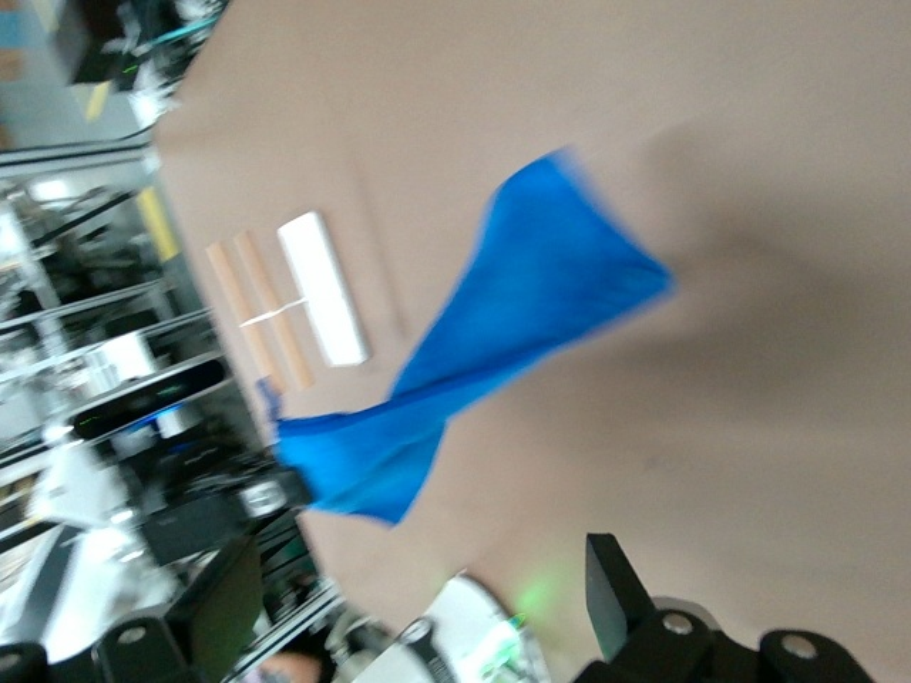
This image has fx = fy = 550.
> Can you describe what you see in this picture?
A twisted blue cloth is stretched out over a beige surface near a white bar and two tan sticks, with dark gripper parts at the bottom and blurry equipment on the left.
> how much left or right till im lined up with the towel located at (484, 342)
Roughly 29 mm right.
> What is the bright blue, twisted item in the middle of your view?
A blue cloth
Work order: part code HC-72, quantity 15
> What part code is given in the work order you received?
The part code is HC-72.
> In the gripper's frame of reference, is the towel located at (484, 342) up or down from the jaws' axis, and how much?
Target offset 38 mm up.
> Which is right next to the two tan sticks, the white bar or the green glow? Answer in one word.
Bar
